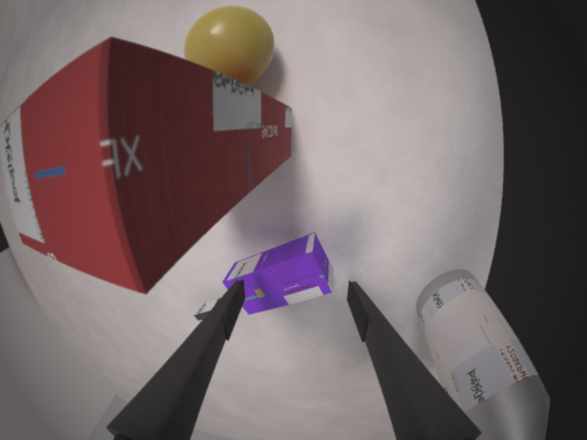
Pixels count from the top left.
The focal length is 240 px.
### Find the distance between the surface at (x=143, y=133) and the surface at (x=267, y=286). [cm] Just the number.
15

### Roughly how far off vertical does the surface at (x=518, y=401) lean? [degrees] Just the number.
0

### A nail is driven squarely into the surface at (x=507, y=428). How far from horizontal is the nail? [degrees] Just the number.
28

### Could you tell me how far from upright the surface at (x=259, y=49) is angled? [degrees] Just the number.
26

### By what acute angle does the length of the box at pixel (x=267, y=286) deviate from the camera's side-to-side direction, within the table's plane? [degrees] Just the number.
27

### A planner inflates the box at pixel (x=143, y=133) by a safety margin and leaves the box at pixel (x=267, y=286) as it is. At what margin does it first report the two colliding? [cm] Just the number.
6

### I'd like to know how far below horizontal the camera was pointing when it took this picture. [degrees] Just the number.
66

